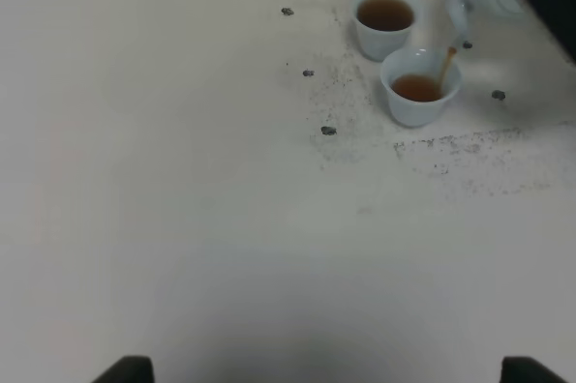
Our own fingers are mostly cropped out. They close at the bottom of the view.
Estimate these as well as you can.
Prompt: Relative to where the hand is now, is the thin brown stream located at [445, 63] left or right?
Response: right

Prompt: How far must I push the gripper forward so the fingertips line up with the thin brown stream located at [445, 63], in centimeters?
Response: 33.4 cm

